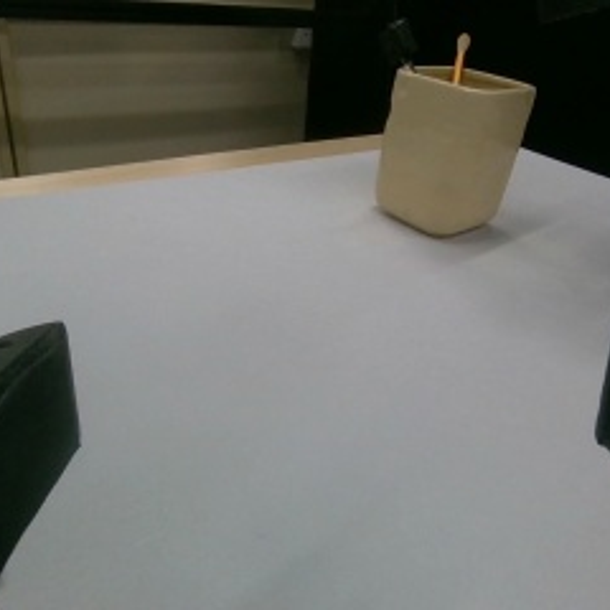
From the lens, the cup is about 38.4 cm away.
